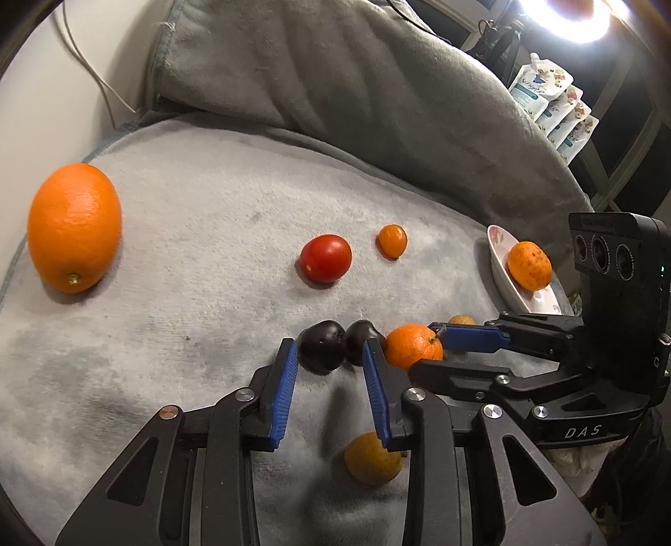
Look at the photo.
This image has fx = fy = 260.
Q1. Tell me which of point <320, 173> and point <375, 410> sits nearer to the lens. Answer in a sentence.
A1. The closer one is point <375, 410>.

Q2. Could you figure out which of point <254, 386> and point <440, 122> is farther away? Answer in a sentence.
A2. My answer is point <440, 122>.

Q3. Work out how far point <321, 335> is from the camera's viewpoint. Tell me briefly.
A3. 12.2 cm, roughly.

Q4. Which is closer: point <154, 382>, point <414, 248>? Answer in a sentence.
A4. The closer one is point <154, 382>.

Q5. Report the point-to-point distance between point <321, 335> and point <375, 410>. Tell me briefly.
A5. Looks like 4.9 cm.

Q6. Estimate how far point <414, 248> lies from point <154, 382> in the physical scene. Tell me briefly.
A6. Straight line: 22.6 cm.

